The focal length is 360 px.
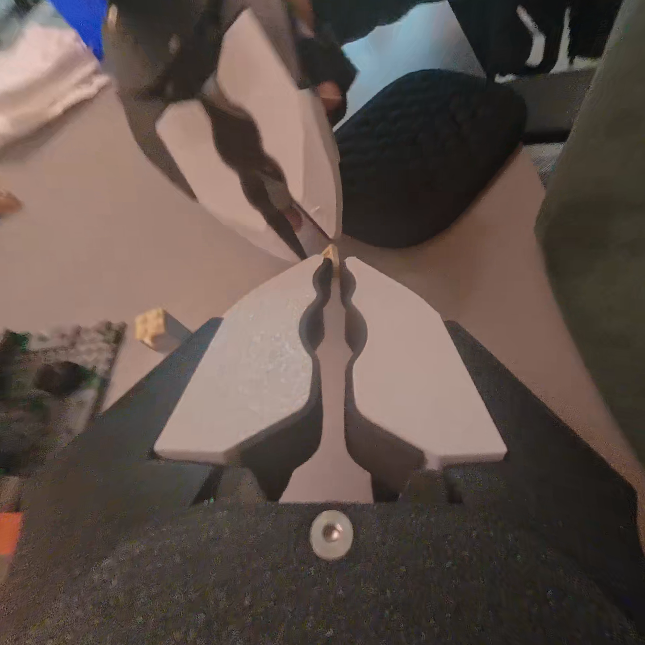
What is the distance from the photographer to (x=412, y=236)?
22.9 centimetres

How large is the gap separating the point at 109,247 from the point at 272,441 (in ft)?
0.975

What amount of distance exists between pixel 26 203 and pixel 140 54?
29.3cm

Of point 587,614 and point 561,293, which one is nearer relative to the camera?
point 587,614

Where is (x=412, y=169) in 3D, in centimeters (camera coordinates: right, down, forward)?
(6.5, -11.0, 24.1)

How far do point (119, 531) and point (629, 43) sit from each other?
0.237 meters

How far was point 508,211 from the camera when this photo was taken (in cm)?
23.2

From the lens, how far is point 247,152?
0.161 metres

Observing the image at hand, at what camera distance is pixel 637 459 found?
161 mm

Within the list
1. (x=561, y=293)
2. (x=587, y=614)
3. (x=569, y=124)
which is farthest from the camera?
(x=569, y=124)

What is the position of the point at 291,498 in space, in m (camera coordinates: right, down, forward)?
(-0.014, 0.084, 0.188)

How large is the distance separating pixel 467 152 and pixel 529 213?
0.196 ft

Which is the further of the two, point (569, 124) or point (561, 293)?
point (569, 124)

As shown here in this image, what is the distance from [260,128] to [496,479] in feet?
0.451

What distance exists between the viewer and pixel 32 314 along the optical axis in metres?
0.283

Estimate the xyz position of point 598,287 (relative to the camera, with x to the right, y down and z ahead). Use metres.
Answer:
(0.132, -0.018, 0.165)

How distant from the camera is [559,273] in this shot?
18.8cm

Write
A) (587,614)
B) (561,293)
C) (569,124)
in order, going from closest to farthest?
(587,614) < (561,293) < (569,124)

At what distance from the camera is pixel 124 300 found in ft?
0.884

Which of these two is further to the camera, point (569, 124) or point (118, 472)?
point (569, 124)

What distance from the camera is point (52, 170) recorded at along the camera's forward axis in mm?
373

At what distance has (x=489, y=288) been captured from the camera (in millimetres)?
212

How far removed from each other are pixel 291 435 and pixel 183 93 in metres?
0.161
